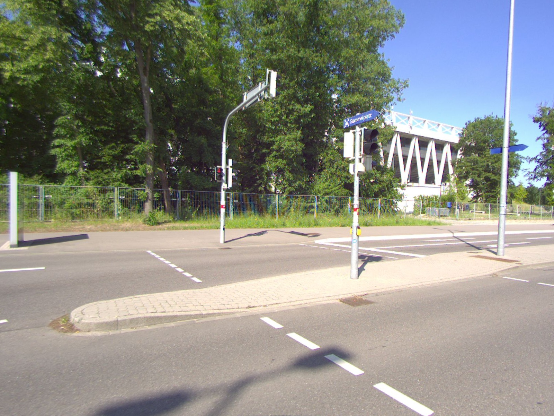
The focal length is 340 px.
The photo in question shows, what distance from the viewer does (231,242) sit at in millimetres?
14372

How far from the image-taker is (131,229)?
1640 centimetres

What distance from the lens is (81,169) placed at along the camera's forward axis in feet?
68.0

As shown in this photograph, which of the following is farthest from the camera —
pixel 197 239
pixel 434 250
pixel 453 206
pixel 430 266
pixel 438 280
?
pixel 453 206

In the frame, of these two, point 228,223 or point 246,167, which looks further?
point 246,167

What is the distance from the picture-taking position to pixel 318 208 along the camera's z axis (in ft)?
89.3

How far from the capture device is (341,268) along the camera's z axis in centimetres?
818

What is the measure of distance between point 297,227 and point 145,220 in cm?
839

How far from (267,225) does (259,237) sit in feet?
15.1

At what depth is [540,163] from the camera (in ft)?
208

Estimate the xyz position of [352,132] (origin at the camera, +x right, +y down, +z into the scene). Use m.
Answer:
(1.67, -1.60, 7.50)

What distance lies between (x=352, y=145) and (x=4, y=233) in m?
14.1

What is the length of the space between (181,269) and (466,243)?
1237 centimetres

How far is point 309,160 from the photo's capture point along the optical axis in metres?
32.0

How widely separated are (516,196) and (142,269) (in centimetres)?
7153

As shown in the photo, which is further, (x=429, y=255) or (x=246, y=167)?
(x=246, y=167)

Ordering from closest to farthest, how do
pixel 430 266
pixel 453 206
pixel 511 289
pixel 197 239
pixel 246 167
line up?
pixel 511 289 → pixel 430 266 → pixel 197 239 → pixel 246 167 → pixel 453 206

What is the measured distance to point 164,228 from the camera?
56.0 feet

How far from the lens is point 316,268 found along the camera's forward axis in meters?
8.16

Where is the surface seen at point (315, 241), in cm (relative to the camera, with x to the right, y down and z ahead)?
(177, 145, 1538)

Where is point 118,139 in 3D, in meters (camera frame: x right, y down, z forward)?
(-10.02, -4.17, 21.80)

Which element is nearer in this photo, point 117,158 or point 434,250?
point 434,250

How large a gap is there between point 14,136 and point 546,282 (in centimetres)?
3225
